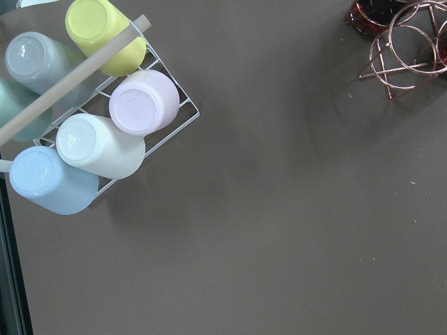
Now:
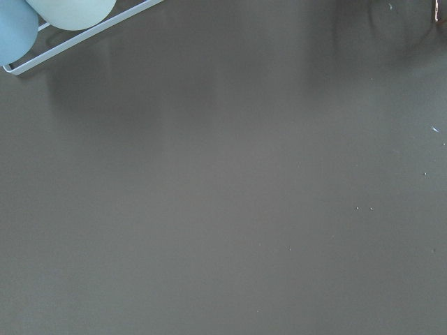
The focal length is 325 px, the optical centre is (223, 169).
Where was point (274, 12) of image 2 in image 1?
[259, 122]
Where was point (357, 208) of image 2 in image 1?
[361, 260]
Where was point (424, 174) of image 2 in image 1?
[414, 221]
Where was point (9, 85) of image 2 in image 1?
[83, 212]
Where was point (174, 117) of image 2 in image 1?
[200, 213]
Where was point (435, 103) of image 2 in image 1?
[408, 161]
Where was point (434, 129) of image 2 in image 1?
[413, 183]
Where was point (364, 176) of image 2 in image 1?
[360, 233]
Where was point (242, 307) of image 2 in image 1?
out of view
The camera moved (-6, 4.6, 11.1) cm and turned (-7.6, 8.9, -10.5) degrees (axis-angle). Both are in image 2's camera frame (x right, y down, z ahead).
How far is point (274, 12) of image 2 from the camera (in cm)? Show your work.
Match in image 1: (259, 122)
Lens distortion: small
Corrected for the turn = (259, 122) rotated by (7.6, -8.9, 10.5) degrees = (221, 80)
Shift in y = 80 - 12 = 68 px
Pixels from centre = 80 - 169 = -89 px
Depth = (focal length * move down - pixels from centre * move ahead) / shift = (325 * 4.6 - (-89) * 11.1) / 68 = (1495 - (-987.9)) / 68 = 2482.9 / 68 = 36.5 cm
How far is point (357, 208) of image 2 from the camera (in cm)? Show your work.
Match in image 1: (361, 260)
Lens distortion: small
Corrected for the turn = (361, 260) rotated by (7.6, -8.9, 10.5) degrees = (288, 229)
Shift in x = 288 - 357 = -69 px
Pixels from centre = 288 - 223 = 65 px
Depth = (focal length * move right - pixels from centre * move ahead) / shift = (325 * (-6) - 65 * 11.1) / (-69) = (-1950 - 721.5) / (-69) = -2671.5 / (-69) = 38.7 cm
